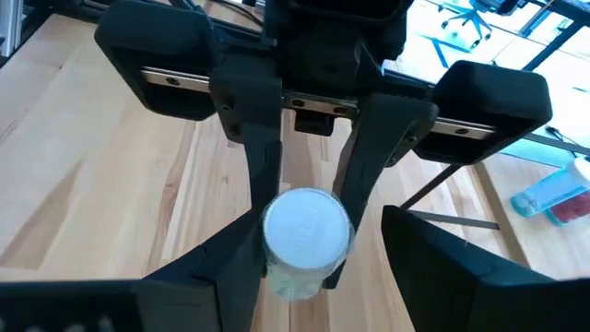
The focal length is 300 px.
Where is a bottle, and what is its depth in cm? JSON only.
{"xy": [308, 231], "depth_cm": 8.6}
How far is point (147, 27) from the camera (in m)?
0.105
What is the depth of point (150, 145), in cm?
35.7
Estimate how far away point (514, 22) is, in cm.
335.3
